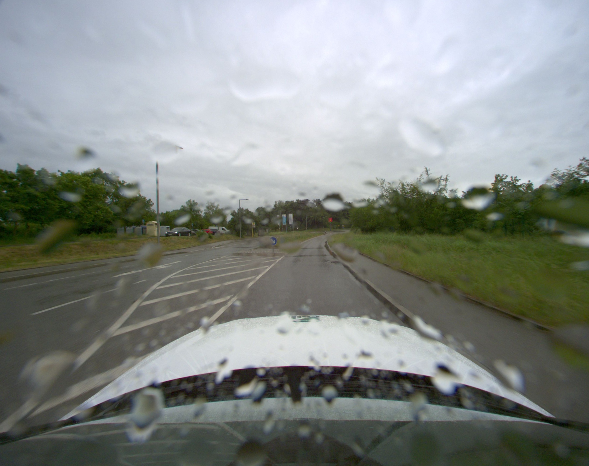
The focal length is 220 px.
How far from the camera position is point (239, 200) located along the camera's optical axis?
152 feet

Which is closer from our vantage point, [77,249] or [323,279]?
[323,279]

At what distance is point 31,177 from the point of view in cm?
1659

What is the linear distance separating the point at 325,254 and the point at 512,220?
12550 millimetres

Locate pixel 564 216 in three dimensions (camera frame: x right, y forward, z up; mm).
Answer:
(12834, 10637, 739)

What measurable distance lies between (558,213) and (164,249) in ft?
88.9

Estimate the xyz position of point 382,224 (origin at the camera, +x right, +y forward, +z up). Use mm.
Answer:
(13716, 36214, 1167)

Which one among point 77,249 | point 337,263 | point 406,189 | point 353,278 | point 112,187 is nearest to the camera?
point 353,278

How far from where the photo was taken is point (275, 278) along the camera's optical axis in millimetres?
7256

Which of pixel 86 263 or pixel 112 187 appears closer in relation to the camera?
pixel 86 263

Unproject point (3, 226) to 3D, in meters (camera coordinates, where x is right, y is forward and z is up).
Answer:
(-24.56, 18.35, 0.45)

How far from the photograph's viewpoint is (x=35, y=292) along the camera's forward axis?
5.76m

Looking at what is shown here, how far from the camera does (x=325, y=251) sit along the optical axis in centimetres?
1789

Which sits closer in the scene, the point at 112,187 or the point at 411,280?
the point at 411,280

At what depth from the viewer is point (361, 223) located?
1654 inches

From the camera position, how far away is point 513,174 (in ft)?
82.2

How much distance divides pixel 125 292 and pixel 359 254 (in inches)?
426

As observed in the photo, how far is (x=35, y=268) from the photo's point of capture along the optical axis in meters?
9.13

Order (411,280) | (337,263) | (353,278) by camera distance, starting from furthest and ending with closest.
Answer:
(337,263), (353,278), (411,280)

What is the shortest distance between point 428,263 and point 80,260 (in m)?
15.8

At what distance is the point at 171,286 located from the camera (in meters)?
6.28

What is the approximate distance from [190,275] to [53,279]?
4.57 m

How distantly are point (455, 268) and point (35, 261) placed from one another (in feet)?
55.6
